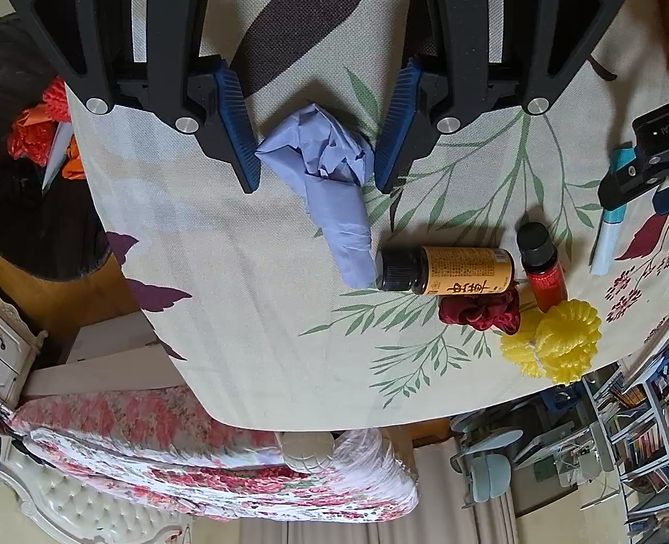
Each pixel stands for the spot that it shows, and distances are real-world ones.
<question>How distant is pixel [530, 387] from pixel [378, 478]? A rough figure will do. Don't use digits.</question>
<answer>Five hundred eighty-one millimetres</answer>
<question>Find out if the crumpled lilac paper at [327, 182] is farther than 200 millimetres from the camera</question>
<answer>Nope</answer>
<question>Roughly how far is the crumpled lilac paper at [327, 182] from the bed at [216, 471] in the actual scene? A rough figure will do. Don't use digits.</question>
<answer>Seven hundred eight millimetres</answer>
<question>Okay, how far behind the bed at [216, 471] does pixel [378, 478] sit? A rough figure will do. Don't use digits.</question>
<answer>One hundred fifty-six millimetres</answer>
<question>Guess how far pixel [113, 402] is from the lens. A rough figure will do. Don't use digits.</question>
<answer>Seven hundred sixteen millimetres</answer>
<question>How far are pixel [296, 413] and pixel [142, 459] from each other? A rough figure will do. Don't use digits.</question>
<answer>Six hundred seventy millimetres</answer>
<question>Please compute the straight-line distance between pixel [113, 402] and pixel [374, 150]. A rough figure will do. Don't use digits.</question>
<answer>One thousand eleven millimetres</answer>
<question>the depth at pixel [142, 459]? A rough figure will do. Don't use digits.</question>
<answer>Six hundred five millimetres</answer>
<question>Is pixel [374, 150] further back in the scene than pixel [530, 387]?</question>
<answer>Nope</answer>
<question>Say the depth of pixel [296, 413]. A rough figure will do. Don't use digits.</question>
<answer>Two hundred eighty-eight millimetres</answer>
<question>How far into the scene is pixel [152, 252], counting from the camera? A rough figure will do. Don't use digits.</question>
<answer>One hundred forty-eight millimetres</answer>
